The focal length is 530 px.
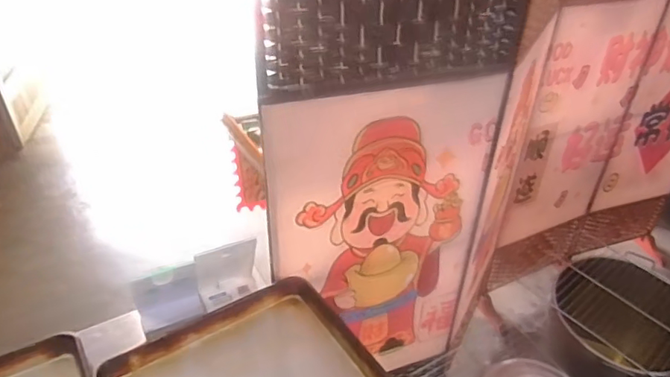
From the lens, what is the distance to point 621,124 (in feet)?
6.035

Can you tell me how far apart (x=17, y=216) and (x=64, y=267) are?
458 mm

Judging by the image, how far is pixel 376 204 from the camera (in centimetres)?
112.2

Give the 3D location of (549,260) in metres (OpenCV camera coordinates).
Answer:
(0.907, 0.305, 2.122)

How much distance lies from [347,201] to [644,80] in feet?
4.389

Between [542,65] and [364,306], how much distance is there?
2.694 ft

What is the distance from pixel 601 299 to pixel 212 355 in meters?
1.242

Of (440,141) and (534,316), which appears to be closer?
(440,141)

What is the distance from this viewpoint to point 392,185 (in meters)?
1.102

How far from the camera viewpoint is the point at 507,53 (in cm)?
97.4

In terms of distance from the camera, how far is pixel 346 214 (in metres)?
1.108

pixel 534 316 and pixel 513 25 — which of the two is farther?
pixel 534 316

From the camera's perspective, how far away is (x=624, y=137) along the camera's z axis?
1887mm

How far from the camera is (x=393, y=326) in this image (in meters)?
1.419

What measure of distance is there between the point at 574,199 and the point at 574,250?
286 millimetres

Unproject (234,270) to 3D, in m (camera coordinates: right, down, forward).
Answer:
(-0.201, 0.168, 1.138)

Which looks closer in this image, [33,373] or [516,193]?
[33,373]

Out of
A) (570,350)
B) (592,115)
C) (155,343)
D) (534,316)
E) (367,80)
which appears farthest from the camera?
(534,316)

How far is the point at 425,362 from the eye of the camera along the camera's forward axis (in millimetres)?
1605

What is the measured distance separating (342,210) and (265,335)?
294 millimetres

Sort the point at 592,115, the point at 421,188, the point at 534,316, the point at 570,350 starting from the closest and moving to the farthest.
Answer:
the point at 421,188
the point at 570,350
the point at 592,115
the point at 534,316

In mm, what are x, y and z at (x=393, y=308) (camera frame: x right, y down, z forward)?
(158, 312, 1371)

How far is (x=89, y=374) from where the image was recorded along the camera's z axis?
3.204ft
